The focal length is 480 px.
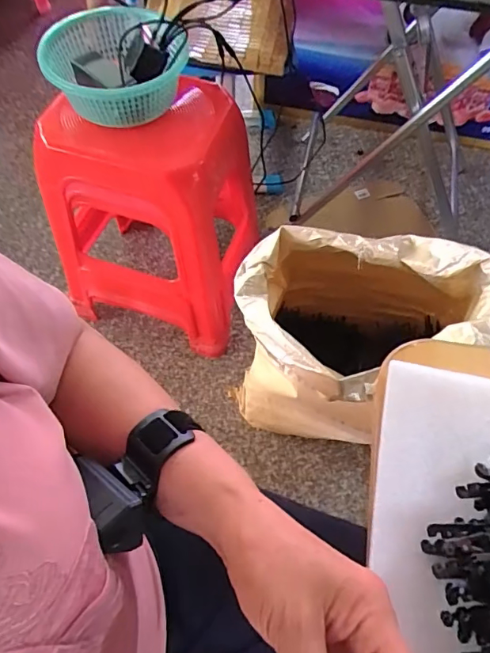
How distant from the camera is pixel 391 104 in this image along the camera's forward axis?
1.518m

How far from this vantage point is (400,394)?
0.370m

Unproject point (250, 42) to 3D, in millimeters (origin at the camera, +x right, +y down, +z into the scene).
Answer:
(13, -672, 1136)

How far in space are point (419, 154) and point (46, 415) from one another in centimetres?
152.1

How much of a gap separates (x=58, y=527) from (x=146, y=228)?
123.6 centimetres

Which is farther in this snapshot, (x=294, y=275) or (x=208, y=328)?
(x=208, y=328)

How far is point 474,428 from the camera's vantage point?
35.6 centimetres

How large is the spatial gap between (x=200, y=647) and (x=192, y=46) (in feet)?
3.662

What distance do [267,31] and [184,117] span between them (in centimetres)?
55.2

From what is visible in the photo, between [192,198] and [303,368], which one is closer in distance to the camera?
[303,368]

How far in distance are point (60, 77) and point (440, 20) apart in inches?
37.78

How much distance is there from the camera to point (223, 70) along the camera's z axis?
42.92 inches

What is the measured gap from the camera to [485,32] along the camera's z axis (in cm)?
124.2

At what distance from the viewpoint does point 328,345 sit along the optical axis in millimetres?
1140

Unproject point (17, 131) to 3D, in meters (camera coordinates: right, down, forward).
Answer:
(-0.789, -0.676, 1.665)

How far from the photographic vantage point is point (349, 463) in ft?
3.531

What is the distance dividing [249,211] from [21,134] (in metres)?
1.009

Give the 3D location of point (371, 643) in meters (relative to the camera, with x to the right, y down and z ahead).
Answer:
(0.058, 0.144, 0.217)

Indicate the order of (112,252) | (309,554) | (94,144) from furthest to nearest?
1. (112,252)
2. (94,144)
3. (309,554)

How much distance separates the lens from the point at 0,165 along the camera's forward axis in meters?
1.623

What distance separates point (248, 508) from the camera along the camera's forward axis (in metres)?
0.267

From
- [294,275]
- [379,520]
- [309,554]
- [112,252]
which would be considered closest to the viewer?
[309,554]

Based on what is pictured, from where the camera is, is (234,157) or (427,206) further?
(427,206)
